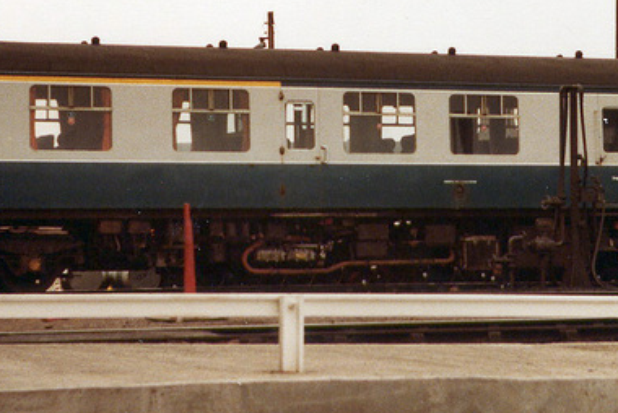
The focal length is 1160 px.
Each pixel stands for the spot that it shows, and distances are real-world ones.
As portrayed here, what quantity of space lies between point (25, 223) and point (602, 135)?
8598 millimetres

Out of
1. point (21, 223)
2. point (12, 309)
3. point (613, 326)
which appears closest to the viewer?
point (12, 309)

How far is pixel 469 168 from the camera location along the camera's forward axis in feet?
55.4

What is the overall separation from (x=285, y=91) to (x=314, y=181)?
1.33 m

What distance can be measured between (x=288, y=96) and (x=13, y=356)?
9.32 metres

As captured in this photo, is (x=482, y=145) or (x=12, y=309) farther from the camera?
(x=482, y=145)

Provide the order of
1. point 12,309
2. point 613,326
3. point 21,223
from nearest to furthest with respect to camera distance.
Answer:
point 12,309 < point 613,326 < point 21,223

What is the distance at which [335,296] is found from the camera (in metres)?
7.07

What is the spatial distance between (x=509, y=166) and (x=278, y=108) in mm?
3559

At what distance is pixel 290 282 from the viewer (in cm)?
1708

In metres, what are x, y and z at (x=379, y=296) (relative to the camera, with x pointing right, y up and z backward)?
(0.44, -0.56, -7.13)

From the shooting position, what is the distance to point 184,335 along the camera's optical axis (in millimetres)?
10550

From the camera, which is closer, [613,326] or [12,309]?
[12,309]

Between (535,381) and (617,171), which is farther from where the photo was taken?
(617,171)

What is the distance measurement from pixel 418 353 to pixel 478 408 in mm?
1736

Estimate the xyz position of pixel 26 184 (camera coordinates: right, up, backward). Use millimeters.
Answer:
(-3737, 292, -15336)

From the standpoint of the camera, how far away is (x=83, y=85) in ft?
51.2

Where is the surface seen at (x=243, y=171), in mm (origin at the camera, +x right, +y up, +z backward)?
(-918, 489, -16125)

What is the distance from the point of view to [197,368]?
7093 millimetres

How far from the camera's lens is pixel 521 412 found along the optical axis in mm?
6971

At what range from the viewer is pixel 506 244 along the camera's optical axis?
17.5m

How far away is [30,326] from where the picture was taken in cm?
1220

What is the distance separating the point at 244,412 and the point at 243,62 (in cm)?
1038
